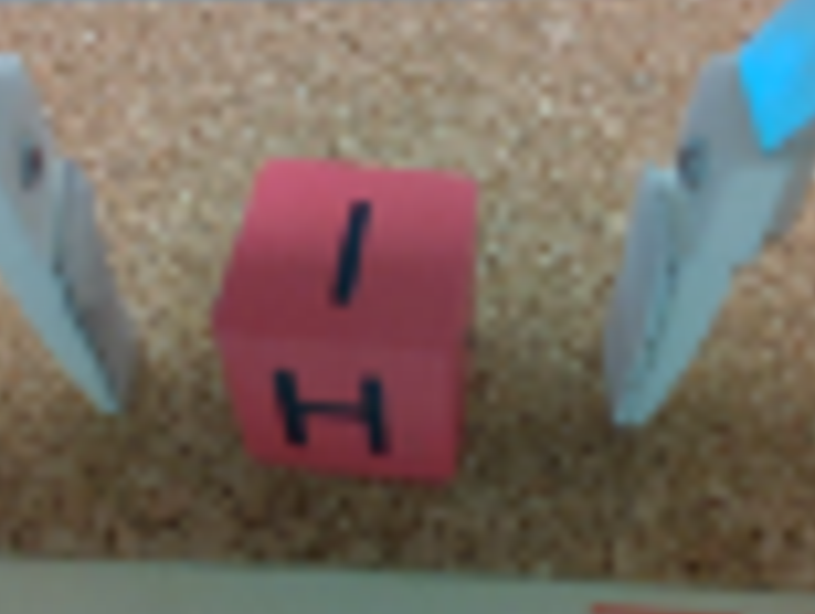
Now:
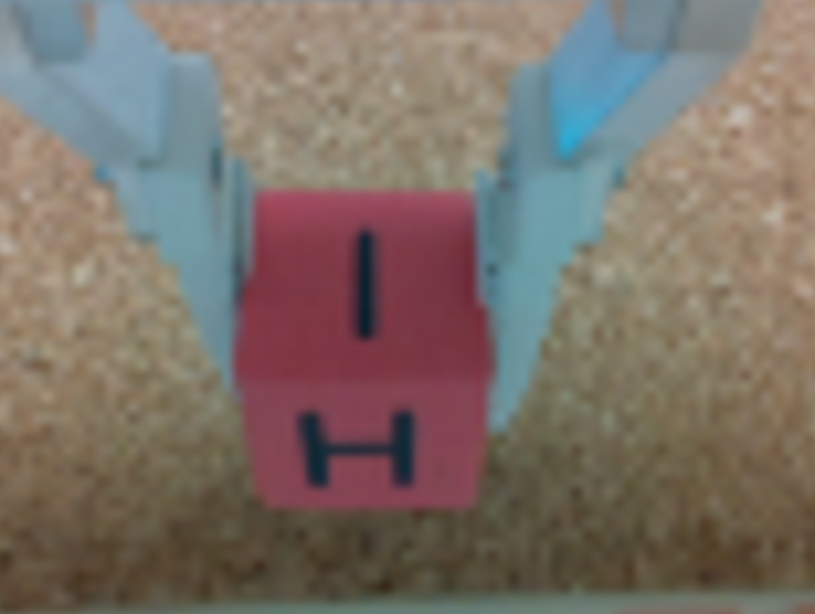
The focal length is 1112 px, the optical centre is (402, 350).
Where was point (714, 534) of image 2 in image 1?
[711, 522]
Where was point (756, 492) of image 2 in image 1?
[769, 478]
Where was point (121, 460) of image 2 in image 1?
[46, 393]
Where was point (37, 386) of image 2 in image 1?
out of view
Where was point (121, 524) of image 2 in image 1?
[34, 460]
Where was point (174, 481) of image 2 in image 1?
[100, 419]
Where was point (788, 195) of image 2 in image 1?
out of view
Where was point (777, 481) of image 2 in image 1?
[796, 468]
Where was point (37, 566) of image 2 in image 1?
out of view
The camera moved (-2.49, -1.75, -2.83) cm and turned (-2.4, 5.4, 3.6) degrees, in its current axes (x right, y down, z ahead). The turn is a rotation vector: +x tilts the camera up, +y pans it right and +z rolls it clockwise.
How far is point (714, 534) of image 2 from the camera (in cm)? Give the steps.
In image 1: (711, 522)
Lens distortion: small
Without the rotation = (711, 522) rotated by (2.4, -5.4, -3.6) degrees = (608, 455)
Shift in x = 608 - 714 = -106 px
Pixels from centre = 608 - 402 = 206 px
Depth = (focal length · move right - pixels from centre · move ahead) / shift = (1112 · (-2.49) - 206 · (-2.83)) / (-106) = (-2768.88 - (-582.98)) / (-106) = -2185.9 / (-106) = 20.6 cm
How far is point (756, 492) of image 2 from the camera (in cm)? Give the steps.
In image 1: (769, 478)
Lens distortion: small
Without the rotation = (769, 478) rotated by (2.4, -5.4, -3.6) degrees = (661, 409)
Shift in x = 661 - 756 = -95 px
Pixels from centre = 661 - 402 = 259 px
Depth = (focal length · move right - pixels from centre · move ahead) / shift = (1112 · (-2.49) - 259 · (-2.83)) / (-95) = (-2768.88 - (-732.97)) / (-95) = -2035.91 / (-95) = 21.4 cm
